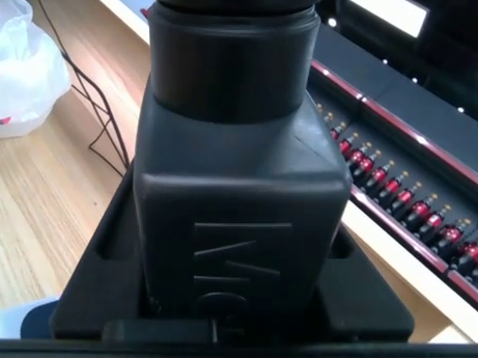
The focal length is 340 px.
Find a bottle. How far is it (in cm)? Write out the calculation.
Position in the image: (424, 233)
Endpoints: (420, 239), (450, 206)
Apparent size = √((450 − 420)² + (239 − 206)²) = 45 px
Real size ≈ 22.4 cm
Depth = focal length × real size / apparent size = 340 × 22.4 / 45 = 169.2 cm
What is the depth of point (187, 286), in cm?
6.9
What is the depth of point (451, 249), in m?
1.596
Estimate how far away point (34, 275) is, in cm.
21.8
